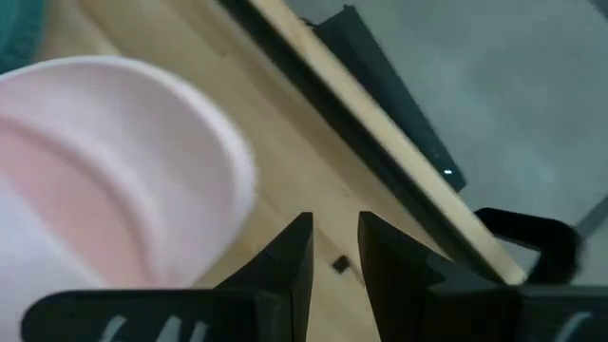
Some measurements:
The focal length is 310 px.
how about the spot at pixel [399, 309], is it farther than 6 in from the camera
No
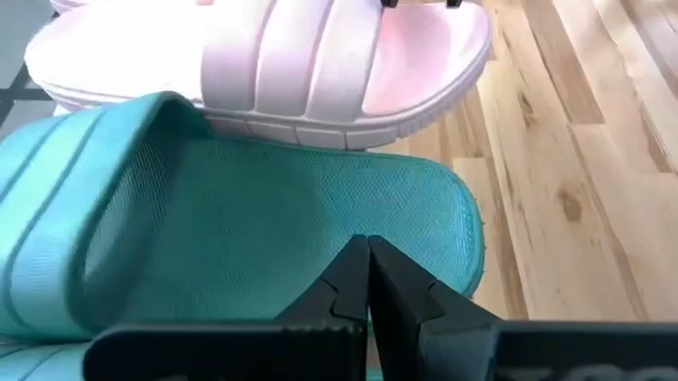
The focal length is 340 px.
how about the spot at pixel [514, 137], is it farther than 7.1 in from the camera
Yes
